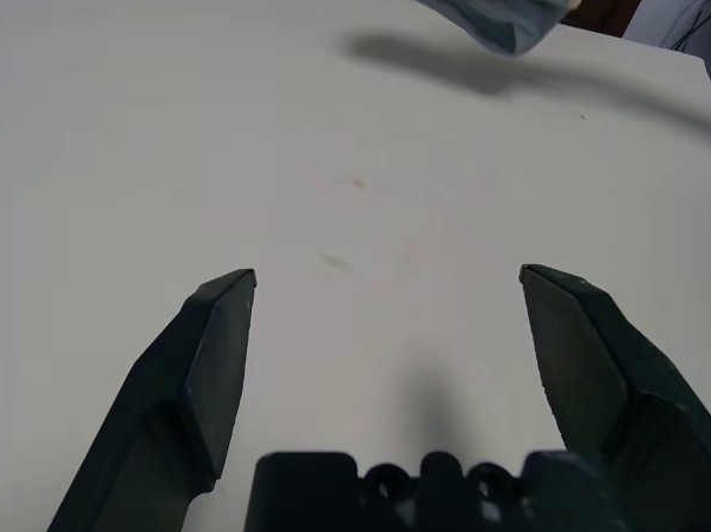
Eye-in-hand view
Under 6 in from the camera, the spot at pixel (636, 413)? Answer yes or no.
yes
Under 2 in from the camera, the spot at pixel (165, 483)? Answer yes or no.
no
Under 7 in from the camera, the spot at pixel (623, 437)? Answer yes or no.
yes
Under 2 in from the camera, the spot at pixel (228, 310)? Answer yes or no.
no
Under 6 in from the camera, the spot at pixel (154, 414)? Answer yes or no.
yes
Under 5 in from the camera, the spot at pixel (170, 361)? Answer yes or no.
yes
